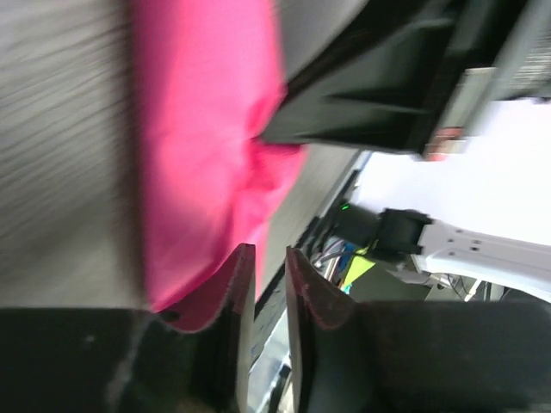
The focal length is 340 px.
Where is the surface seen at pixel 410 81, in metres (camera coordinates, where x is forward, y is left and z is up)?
(0.159, -0.063, 0.060)

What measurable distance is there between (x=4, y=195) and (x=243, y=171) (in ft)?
0.331

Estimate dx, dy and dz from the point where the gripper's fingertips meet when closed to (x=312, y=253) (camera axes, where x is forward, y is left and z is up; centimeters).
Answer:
(33.5, -5.4, -4.6)

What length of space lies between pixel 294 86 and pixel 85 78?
0.321 feet

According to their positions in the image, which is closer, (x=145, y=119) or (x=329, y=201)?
(x=145, y=119)

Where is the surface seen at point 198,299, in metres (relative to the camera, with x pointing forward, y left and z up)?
(0.085, 0.020, -0.023)

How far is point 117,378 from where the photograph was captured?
29 millimetres

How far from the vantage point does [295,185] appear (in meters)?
0.300

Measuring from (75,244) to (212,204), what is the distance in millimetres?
62

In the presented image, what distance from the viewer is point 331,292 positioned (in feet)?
0.292

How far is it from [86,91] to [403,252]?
1.487 ft

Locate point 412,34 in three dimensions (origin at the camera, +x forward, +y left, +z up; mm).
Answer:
(144, -59, 75)

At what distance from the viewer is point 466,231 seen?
1.435ft

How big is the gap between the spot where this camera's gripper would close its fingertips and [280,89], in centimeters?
7.6

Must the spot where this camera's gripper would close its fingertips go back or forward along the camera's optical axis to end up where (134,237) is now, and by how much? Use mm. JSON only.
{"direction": "back", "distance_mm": 22}

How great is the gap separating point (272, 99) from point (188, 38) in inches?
2.36

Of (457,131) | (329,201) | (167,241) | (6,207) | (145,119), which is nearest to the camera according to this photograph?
(6,207)

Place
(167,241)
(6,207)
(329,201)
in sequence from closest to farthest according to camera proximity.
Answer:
(6,207), (167,241), (329,201)

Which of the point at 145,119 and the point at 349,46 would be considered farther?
the point at 349,46

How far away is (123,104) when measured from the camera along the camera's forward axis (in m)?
0.098

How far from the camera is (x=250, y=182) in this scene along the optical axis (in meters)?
0.175

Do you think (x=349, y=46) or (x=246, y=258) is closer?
(x=246, y=258)

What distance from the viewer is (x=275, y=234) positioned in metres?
0.304

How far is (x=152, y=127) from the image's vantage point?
0.353 ft

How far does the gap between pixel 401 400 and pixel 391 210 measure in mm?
512

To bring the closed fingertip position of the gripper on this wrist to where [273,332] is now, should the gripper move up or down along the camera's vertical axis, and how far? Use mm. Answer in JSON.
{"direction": "down", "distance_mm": 163}

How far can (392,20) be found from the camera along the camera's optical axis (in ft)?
0.458
